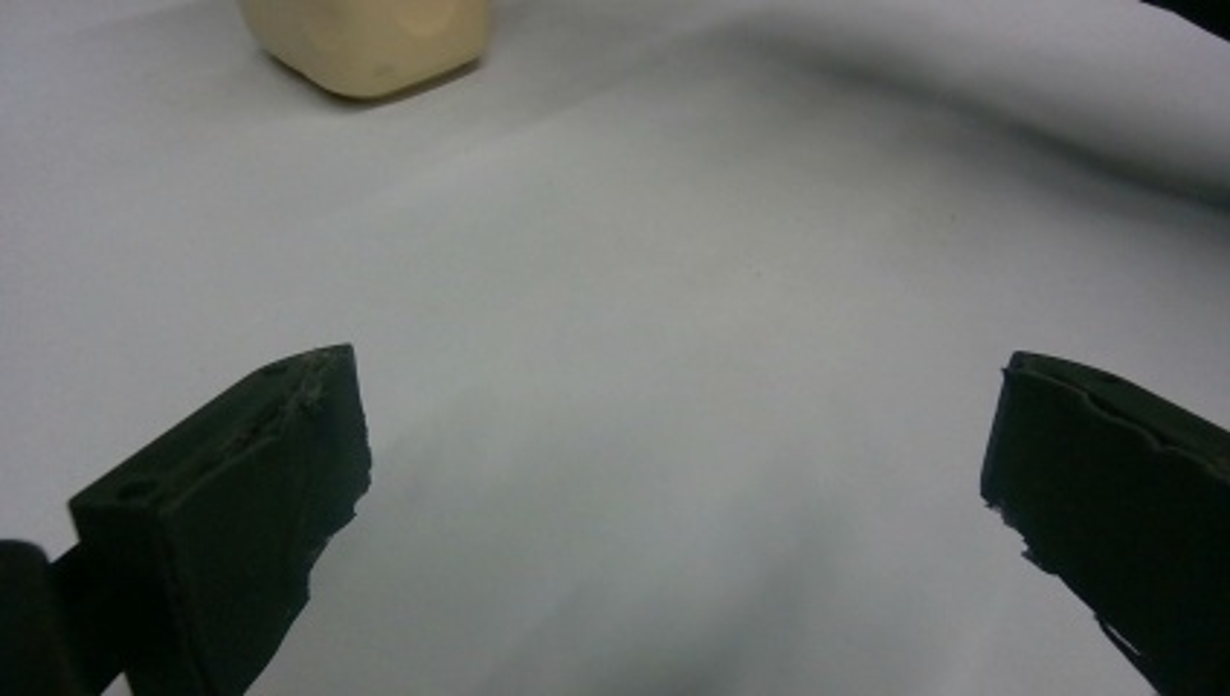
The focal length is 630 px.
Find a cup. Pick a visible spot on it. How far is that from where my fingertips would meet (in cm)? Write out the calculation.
Where the fingertips would meet: pixel (668, 390), depth ≈ 11.4 cm
Cup: pixel (369, 44), depth ≈ 23.3 cm
Forward = object depth - fingertip depth = 23.3 - 11.4 = 11.9 cm
Right of the fingertips ≈ -10.1 cm
Down from the fingertips ≈ -12.1 cm
Total distance = sqrt(forward^2 + right^2 + down^2) = sqrt(11.9^2 + (-10.1)^2 + (-12.1)^2) = 19.7 cm
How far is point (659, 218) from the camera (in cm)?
22.8
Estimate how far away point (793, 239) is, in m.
0.228
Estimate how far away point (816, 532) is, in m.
0.156
